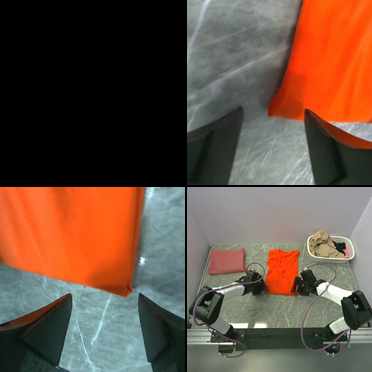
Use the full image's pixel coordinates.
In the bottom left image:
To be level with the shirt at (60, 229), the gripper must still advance 62 millimetres.
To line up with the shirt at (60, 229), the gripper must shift left.
